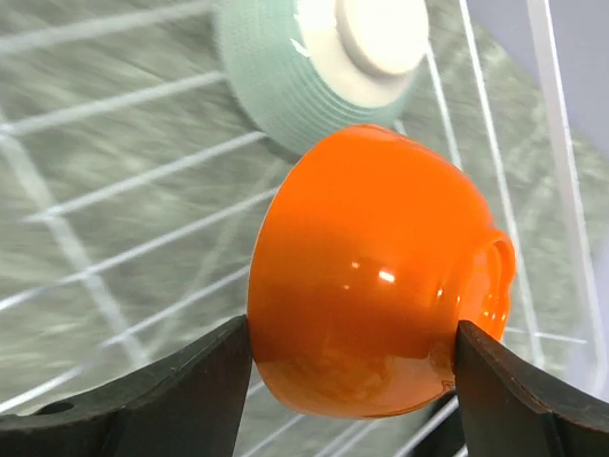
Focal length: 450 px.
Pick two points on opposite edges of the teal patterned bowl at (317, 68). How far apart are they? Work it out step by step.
Physical size ≈ 9.2 cm
Edges: (227, 77), (415, 77)
Size in pixels = 415 − 227 = 188 px
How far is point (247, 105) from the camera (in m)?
0.215
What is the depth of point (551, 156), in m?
0.415
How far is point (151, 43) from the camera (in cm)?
21.4
